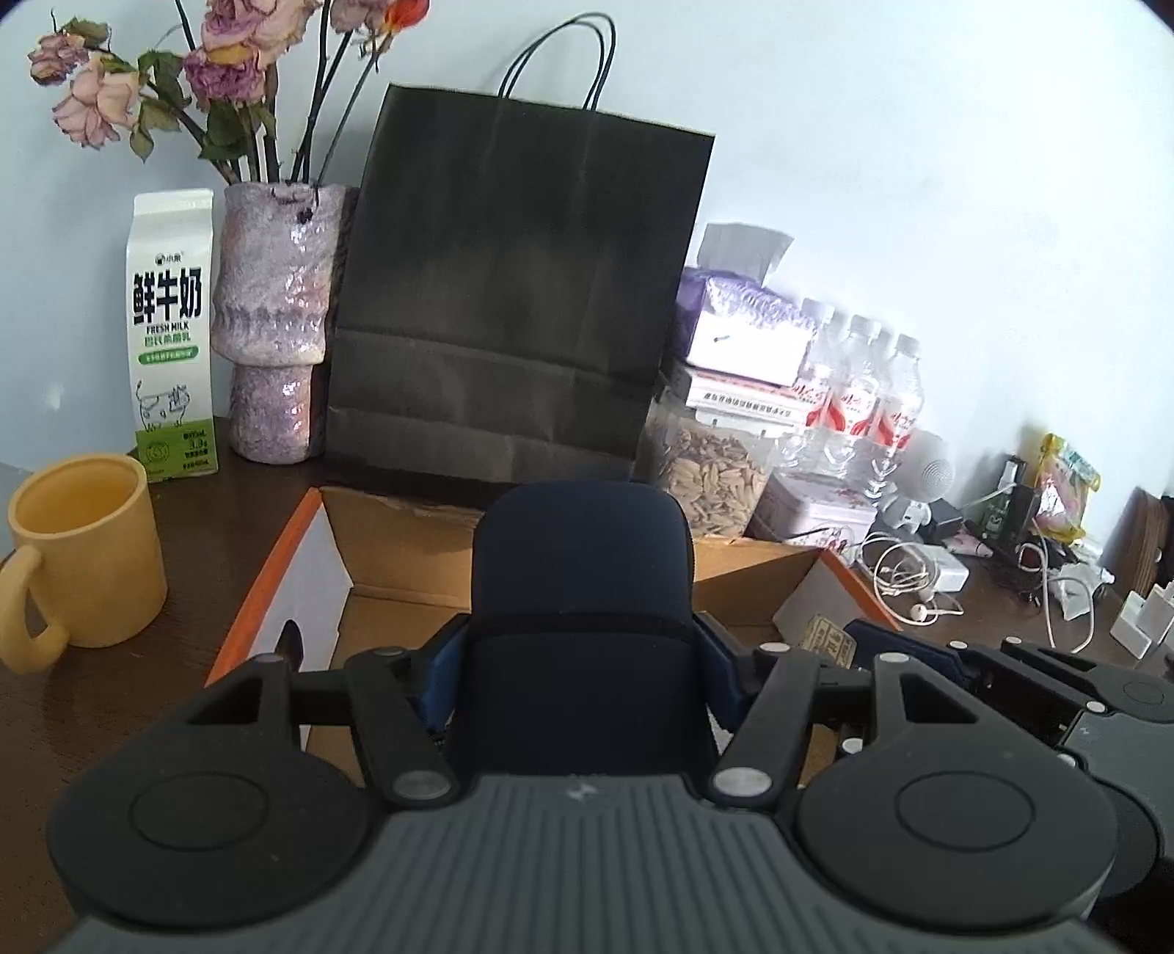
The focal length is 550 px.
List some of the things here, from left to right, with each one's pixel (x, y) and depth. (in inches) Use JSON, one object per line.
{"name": "milk carton", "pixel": [169, 257], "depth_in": 11.4}
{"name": "ceramic flower vase", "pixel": [282, 257], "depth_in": 13.4}
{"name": "open cardboard box", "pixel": [355, 572], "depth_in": 12.0}
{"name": "black paper bag", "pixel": [505, 312], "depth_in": 15.5}
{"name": "purple tissue pack", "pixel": [727, 322], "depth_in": 14.7}
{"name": "clear plastic bottle", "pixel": [812, 384], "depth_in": 19.4}
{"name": "clear plastic bottle", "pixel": [847, 413], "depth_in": 19.9}
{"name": "clear plastic bottle", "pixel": [899, 408], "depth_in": 20.0}

